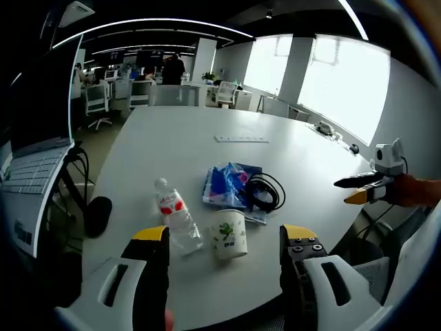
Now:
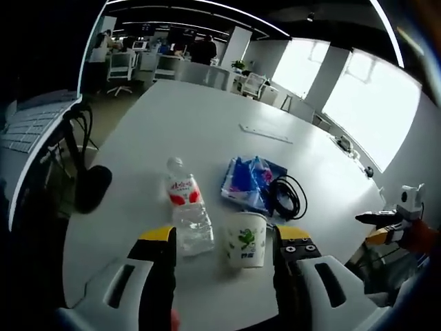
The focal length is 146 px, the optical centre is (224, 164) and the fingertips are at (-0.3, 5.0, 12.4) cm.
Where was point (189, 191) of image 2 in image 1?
[174, 202]
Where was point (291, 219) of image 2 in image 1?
[272, 210]
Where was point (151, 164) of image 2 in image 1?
[141, 187]
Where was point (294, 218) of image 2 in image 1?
[275, 208]
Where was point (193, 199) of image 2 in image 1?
[179, 207]
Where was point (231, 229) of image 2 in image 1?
[213, 226]
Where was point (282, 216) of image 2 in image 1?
[262, 209]
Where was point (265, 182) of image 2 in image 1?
[242, 183]
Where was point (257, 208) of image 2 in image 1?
[235, 206]
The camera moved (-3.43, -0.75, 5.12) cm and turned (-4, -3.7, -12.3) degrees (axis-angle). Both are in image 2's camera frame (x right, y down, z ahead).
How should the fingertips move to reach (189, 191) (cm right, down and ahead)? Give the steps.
Match in image 1: (174, 202)
Lens distortion: too large to triangulate
Depth ≈ 20.7 cm
Right of the camera ≈ -5.1 cm
Down from the camera ≈ 3.9 cm
From the fingertips = (right, down, depth) - fingertips = (-5.1, 3.9, 20.7) - (-0.3, 5.0, 12.4) = (-4.8, -1.1, 8.3) cm
Between the fingers? no
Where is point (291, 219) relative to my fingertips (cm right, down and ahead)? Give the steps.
Match in image 1: (272, 210)
Lens distortion: too large to triangulate
Depth ≈ 28.8 cm
Right of the camera ≈ 15.1 cm
Down from the camera ≈ 12.4 cm
From the fingertips = (right, down, depth) - fingertips = (15.1, 12.4, 28.8) - (-0.3, 5.0, 12.4) = (15.4, 7.4, 16.4) cm
Between the fingers? no
